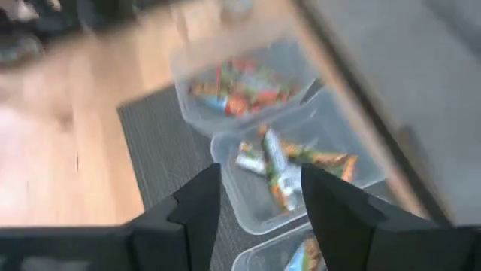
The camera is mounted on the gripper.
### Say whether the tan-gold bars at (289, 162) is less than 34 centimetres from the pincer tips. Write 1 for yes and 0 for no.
1

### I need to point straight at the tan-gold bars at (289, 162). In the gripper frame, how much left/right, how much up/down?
right by 6.1 centimetres; down by 10.8 centimetres

